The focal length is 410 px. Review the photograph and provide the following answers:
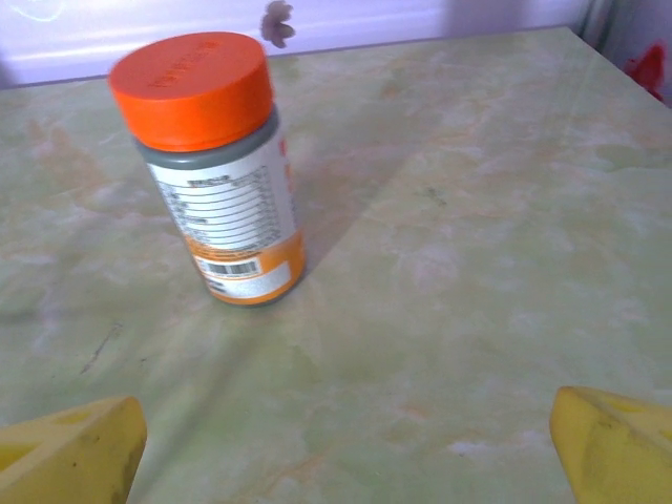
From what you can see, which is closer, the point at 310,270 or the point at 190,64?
the point at 190,64

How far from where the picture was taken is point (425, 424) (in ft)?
0.516

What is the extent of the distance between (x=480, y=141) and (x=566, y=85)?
11.2 centimetres

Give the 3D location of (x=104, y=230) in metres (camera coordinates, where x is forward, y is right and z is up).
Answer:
(0.245, -0.141, 0.013)

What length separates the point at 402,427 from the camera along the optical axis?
6.19 inches

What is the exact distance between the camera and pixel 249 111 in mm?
130

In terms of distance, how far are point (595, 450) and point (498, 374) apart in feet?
0.303

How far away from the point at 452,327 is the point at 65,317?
0.189 metres

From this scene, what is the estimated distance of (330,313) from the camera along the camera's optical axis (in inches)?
7.66

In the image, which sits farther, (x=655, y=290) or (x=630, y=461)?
(x=655, y=290)

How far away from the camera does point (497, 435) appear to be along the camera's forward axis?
0.153 m

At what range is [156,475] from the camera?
0.496 ft

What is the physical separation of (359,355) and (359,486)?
52mm

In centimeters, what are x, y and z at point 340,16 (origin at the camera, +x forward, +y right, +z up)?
(38.6, 0.2, 22.5)

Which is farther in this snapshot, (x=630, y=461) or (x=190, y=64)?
(x=190, y=64)

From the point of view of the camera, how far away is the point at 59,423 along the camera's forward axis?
0.077 m

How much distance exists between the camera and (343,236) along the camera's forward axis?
0.227 metres

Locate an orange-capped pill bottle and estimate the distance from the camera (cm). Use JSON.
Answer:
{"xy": [215, 158], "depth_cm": 13.3}
